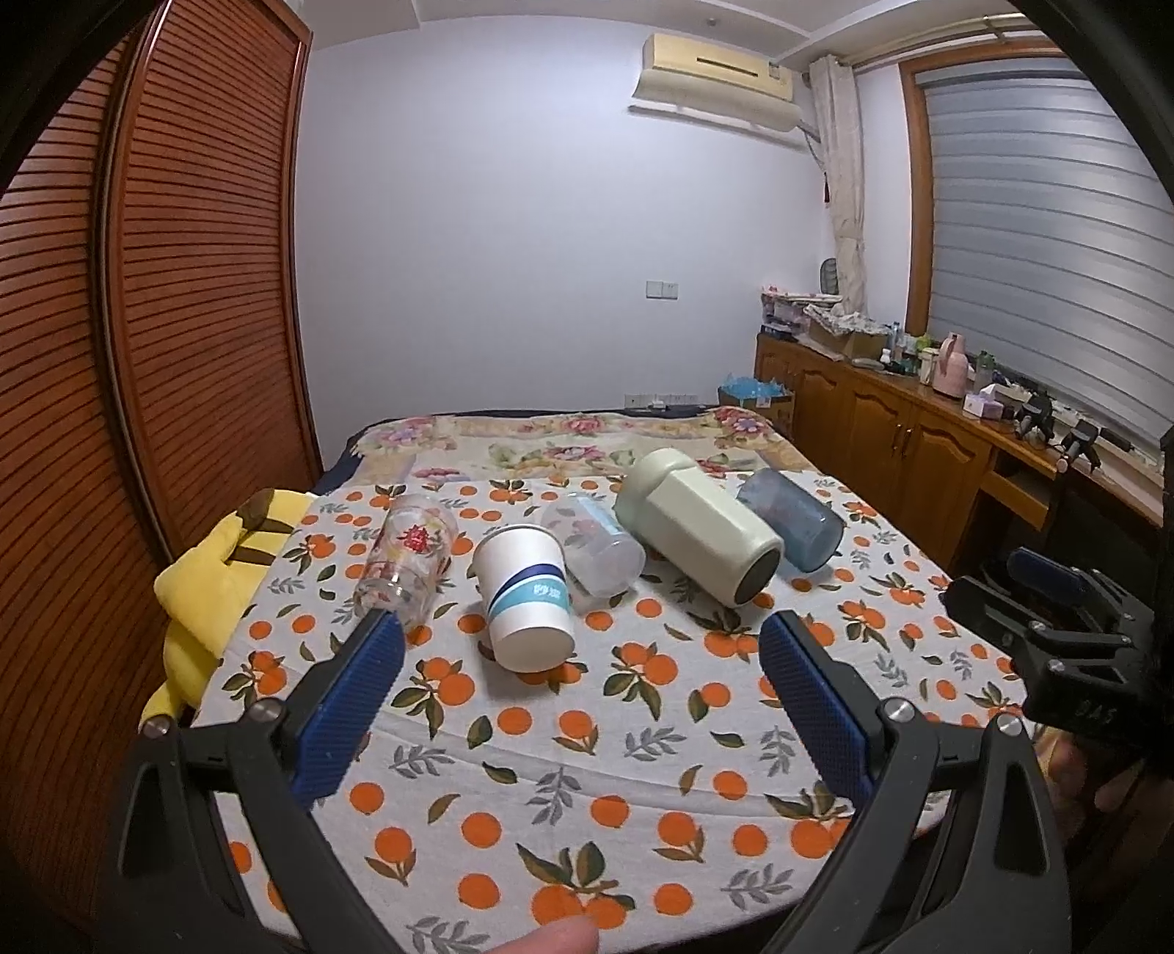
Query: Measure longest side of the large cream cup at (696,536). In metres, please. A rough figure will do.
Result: I make the large cream cup at (696,536) about 0.15 metres.
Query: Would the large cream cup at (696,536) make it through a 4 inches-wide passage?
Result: Yes.
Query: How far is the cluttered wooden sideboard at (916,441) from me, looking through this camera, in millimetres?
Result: Estimated at 1294 millimetres.
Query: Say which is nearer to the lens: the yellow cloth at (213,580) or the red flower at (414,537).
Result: The red flower.
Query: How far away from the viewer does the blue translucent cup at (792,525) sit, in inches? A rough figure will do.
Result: 15 inches from the camera.
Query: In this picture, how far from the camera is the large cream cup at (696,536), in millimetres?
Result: Estimated at 336 millimetres.
